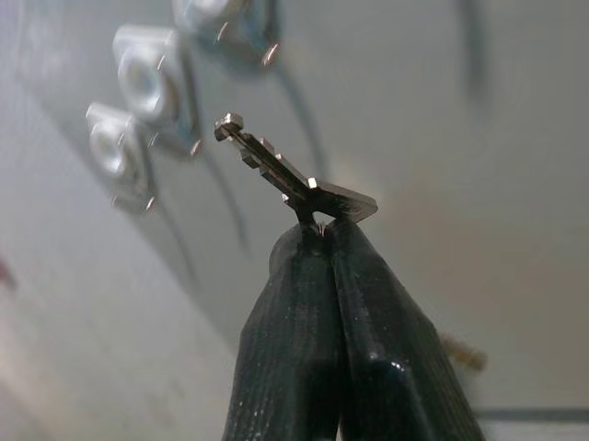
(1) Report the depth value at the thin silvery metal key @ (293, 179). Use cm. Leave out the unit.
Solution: 8.6
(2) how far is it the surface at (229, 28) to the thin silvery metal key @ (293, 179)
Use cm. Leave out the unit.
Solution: 7.8
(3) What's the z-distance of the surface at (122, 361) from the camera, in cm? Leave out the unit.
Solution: 37.6
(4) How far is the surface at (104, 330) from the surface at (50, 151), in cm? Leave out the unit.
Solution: 19.2
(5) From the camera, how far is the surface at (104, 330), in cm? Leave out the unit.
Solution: 36.5
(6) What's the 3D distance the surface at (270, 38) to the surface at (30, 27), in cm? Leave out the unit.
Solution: 16.3
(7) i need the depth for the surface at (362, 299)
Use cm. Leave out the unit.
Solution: 6.4
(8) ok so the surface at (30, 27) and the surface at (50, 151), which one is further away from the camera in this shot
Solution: surface at (50, 151)
